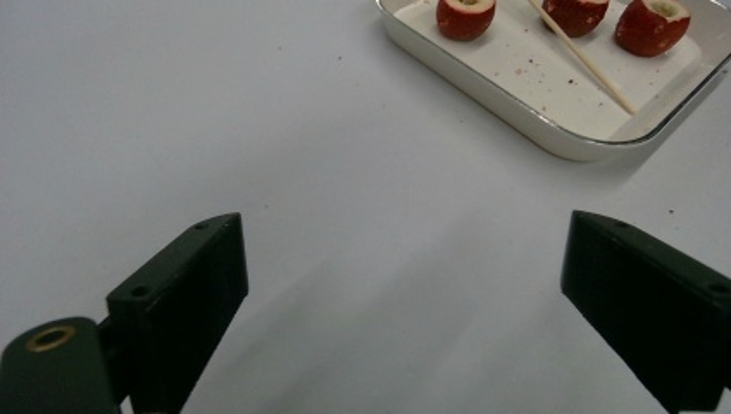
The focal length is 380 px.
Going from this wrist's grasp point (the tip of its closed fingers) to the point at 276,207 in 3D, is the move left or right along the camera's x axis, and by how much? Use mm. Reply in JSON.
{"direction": "left", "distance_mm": 44}

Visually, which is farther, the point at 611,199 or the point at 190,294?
the point at 611,199

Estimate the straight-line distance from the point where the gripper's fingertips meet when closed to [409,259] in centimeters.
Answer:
2.4

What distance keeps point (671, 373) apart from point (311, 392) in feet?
0.284

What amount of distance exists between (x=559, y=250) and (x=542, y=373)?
4.5 centimetres

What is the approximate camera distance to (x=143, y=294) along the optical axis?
0.200 feet

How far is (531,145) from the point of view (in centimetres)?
16.3

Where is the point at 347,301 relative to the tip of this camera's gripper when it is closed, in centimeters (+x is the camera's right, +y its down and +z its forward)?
(-1.6, 2.4, 1.1)

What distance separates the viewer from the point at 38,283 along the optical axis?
0.408 feet

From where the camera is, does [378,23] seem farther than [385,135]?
Yes

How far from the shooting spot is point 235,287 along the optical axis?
0.088 metres

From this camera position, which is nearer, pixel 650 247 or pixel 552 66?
pixel 650 247

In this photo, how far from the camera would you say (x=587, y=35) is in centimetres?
20.6

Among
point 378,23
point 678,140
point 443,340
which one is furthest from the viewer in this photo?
point 378,23

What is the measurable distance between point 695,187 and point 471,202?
9.7 centimetres

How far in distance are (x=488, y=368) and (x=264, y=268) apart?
8.0cm

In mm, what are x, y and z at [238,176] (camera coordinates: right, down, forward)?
(-51, -12, 150)

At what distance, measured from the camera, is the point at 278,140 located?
16.0 cm

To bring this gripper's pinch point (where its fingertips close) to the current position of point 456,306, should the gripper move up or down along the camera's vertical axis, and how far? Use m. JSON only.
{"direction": "down", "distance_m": 0.026}

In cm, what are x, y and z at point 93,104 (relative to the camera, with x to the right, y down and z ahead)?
(-12.4, -4.7, 16.9)

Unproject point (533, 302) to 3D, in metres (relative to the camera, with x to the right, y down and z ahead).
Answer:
(0.057, 0.032, 0.126)

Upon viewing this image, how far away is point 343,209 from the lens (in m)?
0.143

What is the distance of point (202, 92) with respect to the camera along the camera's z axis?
0.573 feet

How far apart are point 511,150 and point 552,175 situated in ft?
0.064

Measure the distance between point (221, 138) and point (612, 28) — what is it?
0.220 m

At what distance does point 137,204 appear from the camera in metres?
0.142

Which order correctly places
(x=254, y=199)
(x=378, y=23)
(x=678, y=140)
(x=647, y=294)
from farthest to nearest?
(x=378, y=23), (x=678, y=140), (x=254, y=199), (x=647, y=294)
